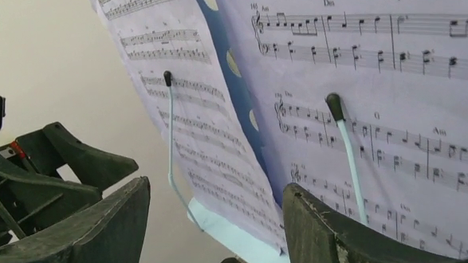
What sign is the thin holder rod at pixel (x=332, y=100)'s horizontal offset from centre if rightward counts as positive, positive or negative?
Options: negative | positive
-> positive
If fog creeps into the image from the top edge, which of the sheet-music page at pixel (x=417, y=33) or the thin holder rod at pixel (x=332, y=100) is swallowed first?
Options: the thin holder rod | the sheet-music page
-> the sheet-music page
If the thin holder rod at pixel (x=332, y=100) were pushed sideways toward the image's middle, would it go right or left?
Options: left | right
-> left
